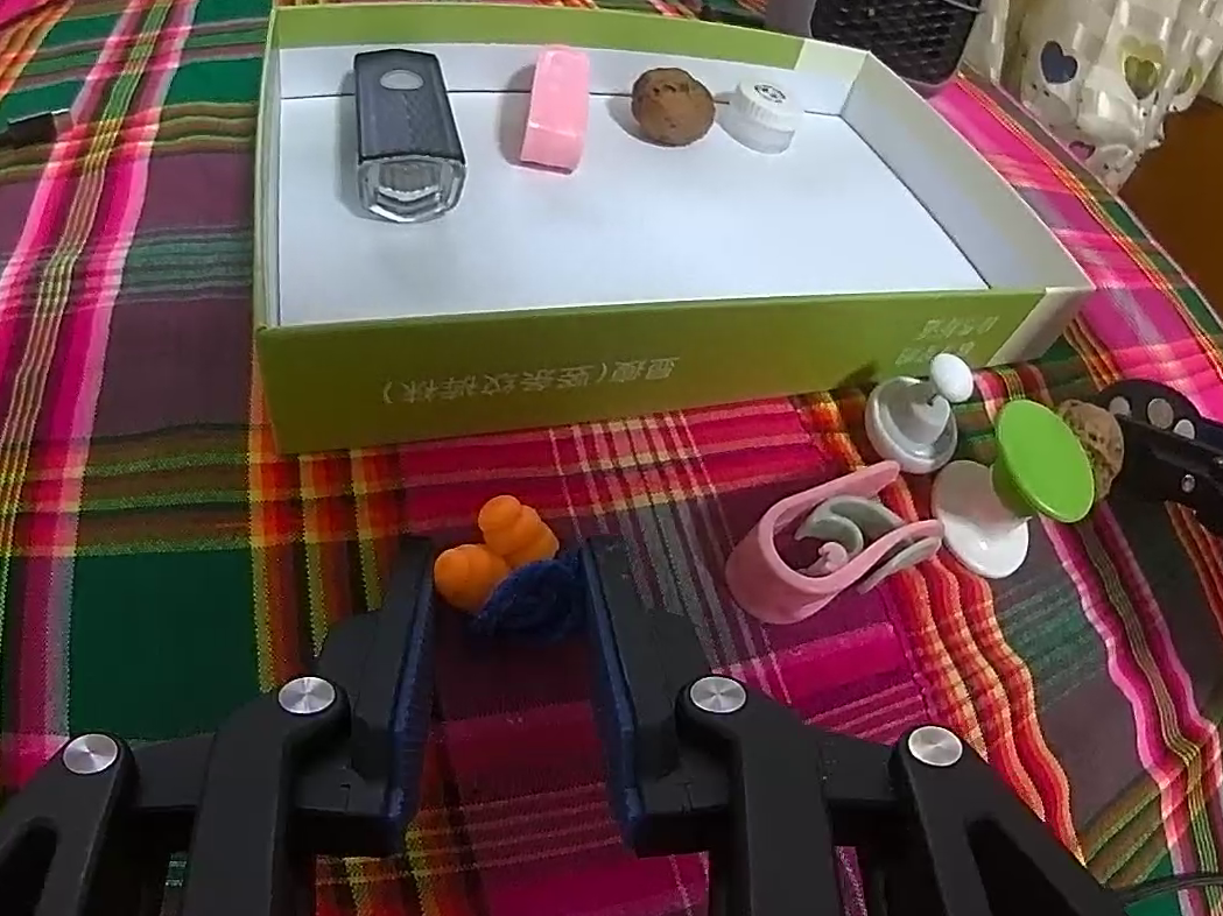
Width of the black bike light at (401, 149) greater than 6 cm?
No

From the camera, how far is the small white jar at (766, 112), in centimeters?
23.0

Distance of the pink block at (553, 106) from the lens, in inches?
7.8

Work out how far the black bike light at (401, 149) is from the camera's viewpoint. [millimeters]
170

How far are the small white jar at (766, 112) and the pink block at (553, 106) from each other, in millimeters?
85

